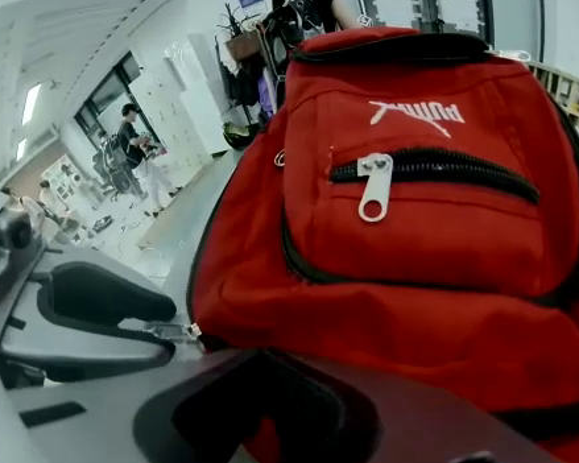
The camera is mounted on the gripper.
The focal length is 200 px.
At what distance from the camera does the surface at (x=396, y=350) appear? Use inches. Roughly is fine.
Depth: 3 in.
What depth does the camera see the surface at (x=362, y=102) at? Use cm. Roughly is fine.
The camera is 14 cm from the surface at (x=362, y=102).
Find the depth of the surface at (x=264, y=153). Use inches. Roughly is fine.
Maybe 9 in.
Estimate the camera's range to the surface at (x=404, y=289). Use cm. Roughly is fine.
About 8 cm.
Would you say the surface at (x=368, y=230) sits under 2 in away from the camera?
No
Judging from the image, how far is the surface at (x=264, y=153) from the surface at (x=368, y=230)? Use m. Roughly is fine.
Estimated: 0.17 m.
